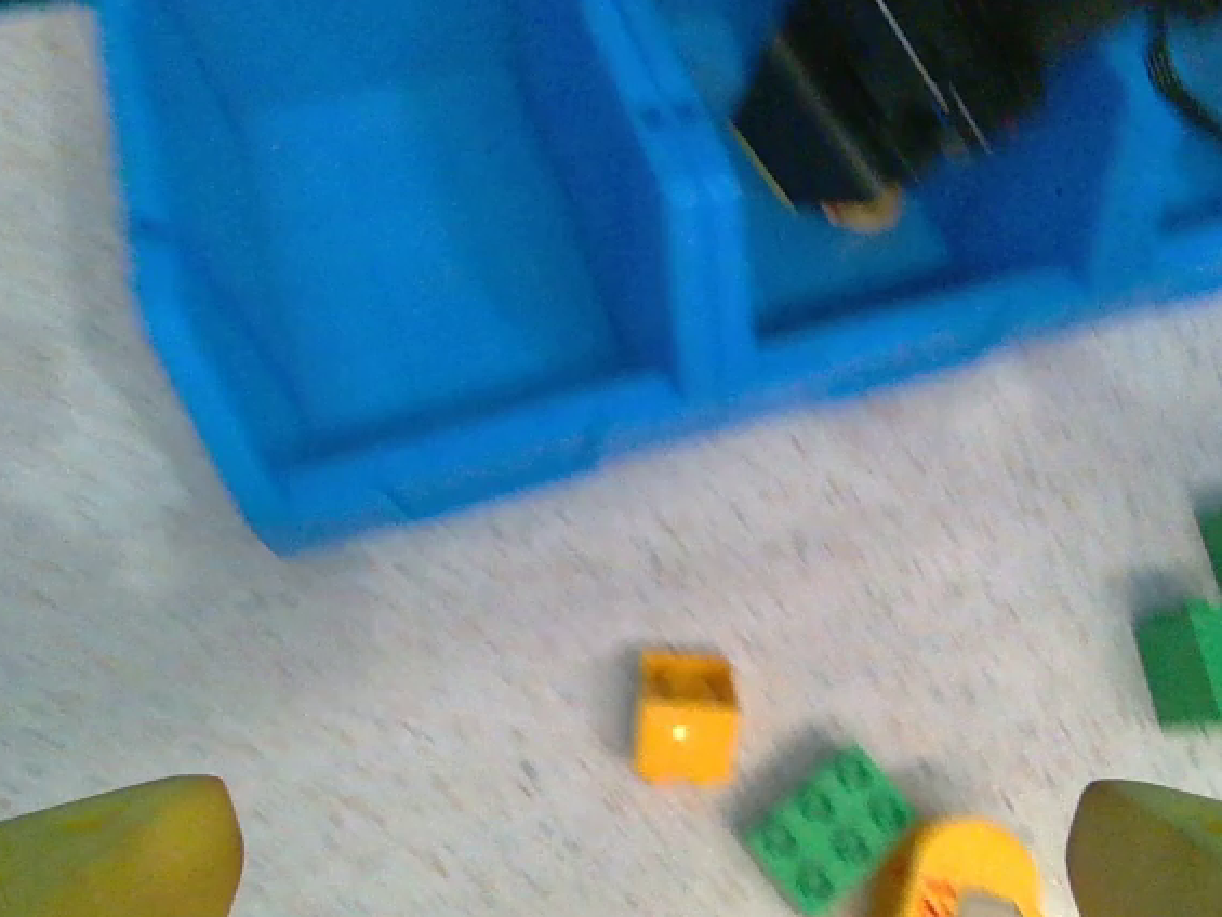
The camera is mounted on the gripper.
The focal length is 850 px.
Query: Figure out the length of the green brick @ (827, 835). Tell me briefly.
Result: The true length of the green brick @ (827, 835), not its pixel size, is 4.9cm.
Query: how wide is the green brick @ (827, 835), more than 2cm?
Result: yes
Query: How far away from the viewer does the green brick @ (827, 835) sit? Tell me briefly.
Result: Measured from the camera, the green brick @ (827, 835) is 26.2cm away.
